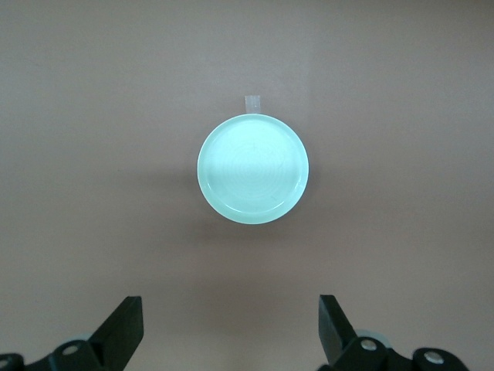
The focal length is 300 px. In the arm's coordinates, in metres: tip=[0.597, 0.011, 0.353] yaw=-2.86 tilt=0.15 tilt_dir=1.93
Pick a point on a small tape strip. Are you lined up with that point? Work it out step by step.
Small tape strip: at (252, 103)
Spot straight below the gripper: (240, 174)
Error right in the image ≈ 0.023 m
Error up in the image ≈ 0.117 m
Image right, in the arm's axes = (cos(yaw), sin(yaw)) = (cos(-2.86), sin(-2.86)) = (-0.961, -0.278)
Image up, in the arm's axes = (-sin(yaw), cos(yaw)) = (0.278, -0.961)
Move = error right × image right + error up × image up = 0.023 × (-0.961, -0.278) + 0.117 × (0.278, -0.961) = (0.010, -0.119) m
Goal = tip + move = (0.597, 0.011) + (0.010, -0.119) = (0.607, -0.108) m
Distance to move = √(0.010² + (-0.119)²) = 0.119 m
Lined up (within 0.02 m)? 0.119 ≥ 0.02, so no
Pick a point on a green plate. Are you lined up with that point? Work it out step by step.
Green plate: at (253, 169)
Spot straight below the gripper: (240, 174)
Error right in the image ≈ 0.022 m
Error up in the image ≈ 0.008 m
Image right, in the arm's axes = (cos(yaw), sin(yaw)) = (cos(-2.86), sin(-2.86)) = (-0.961, -0.278)
Image up, in the arm's axes = (-sin(yaw), cos(yaw)) = (0.278, -0.961)
Move = error right × image right + error up × image up = 0.022 × (-0.961, -0.278) + 0.008 × (0.278, -0.961) = (-0.019, -0.014) m
Goal = tip + move = (0.597, 0.011) + (-0.019, -0.014) = (0.578, -0.003) m
Distance to move = √((-0.019)² + (-0.014)²) = 0.024 m
Lined up (within 0.02 m)? 0.024 ≥ 0.02, so no
